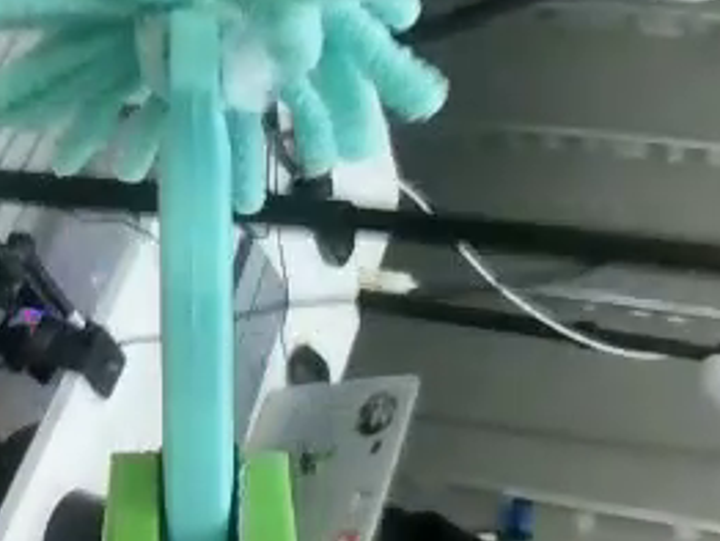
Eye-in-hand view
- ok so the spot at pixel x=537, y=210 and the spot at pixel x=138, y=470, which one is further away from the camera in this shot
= spot at pixel x=537, y=210
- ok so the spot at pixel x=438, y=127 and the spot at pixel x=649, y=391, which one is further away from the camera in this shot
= spot at pixel x=438, y=127
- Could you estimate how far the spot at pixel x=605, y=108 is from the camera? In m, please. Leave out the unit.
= 3.30
